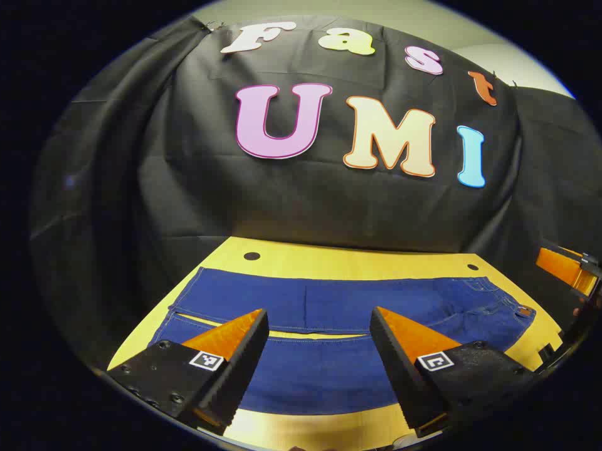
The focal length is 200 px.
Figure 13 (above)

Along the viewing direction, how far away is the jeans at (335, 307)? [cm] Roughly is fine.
38 centimetres
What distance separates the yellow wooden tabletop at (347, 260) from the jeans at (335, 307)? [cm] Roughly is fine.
25 centimetres
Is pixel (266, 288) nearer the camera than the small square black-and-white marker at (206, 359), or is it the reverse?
the small square black-and-white marker at (206, 359)
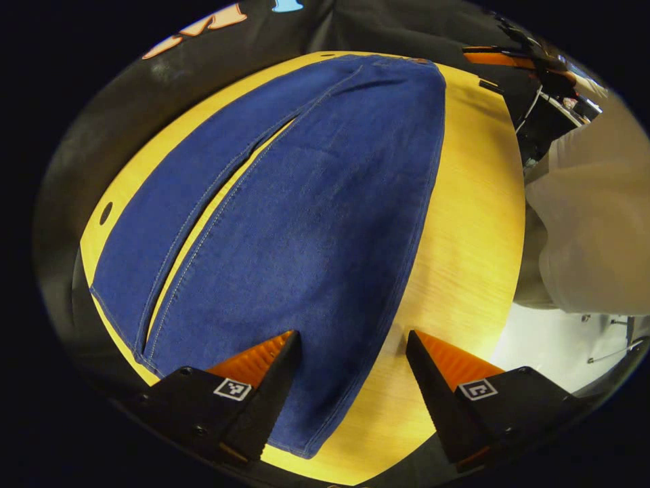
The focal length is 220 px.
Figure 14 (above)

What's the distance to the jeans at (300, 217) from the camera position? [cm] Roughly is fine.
19 centimetres
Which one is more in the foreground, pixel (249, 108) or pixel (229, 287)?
pixel (229, 287)
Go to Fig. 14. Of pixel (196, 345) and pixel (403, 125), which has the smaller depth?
pixel (196, 345)
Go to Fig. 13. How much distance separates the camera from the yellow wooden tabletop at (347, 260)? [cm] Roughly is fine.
61 centimetres
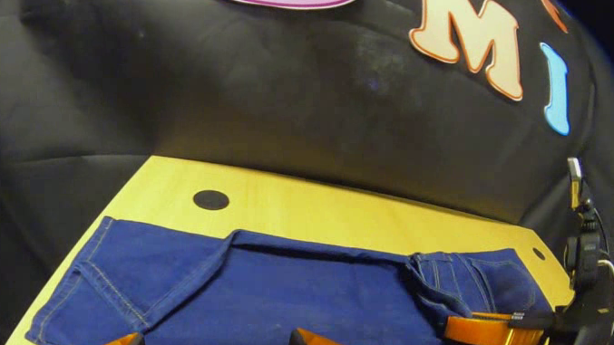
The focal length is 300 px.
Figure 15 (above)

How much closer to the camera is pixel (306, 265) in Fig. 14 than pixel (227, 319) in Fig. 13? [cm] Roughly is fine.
16 centimetres
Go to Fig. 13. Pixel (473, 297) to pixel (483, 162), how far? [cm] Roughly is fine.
60 centimetres
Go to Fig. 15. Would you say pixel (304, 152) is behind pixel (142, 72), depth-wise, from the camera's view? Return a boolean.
true
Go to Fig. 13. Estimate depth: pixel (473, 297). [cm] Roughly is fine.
36 centimetres
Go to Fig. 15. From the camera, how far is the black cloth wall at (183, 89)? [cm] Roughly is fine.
43 centimetres
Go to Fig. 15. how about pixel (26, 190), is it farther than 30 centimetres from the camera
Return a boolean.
true
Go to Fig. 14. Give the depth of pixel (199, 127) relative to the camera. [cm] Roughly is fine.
29 centimetres
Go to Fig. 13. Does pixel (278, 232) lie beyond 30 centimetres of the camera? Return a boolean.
true
